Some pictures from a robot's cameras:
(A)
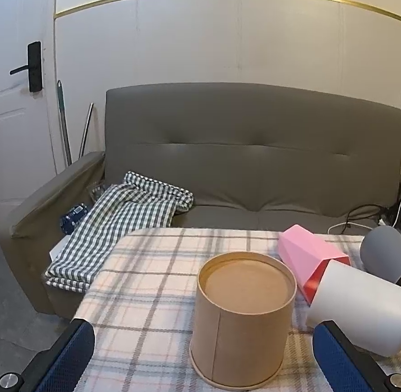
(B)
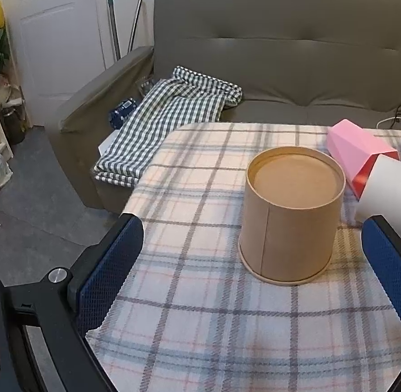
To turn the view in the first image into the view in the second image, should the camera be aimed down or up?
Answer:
down
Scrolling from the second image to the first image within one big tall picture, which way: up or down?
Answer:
up
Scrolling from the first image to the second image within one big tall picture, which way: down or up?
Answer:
down
